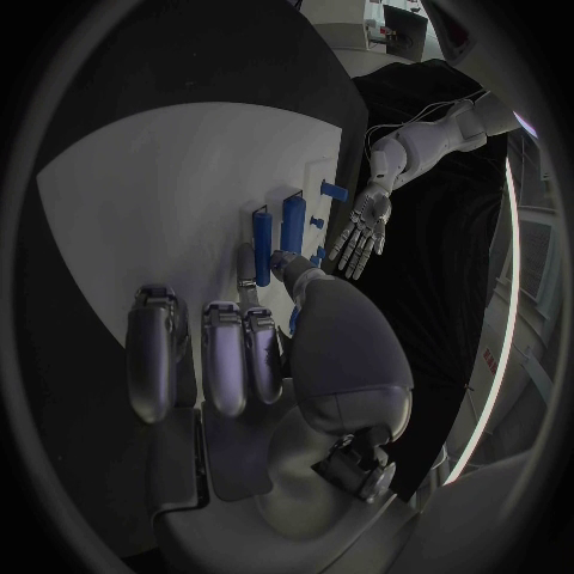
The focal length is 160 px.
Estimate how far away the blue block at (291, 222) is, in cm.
15.3
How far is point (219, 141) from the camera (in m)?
0.082
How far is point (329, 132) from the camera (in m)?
0.209
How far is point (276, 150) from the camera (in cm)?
12.9
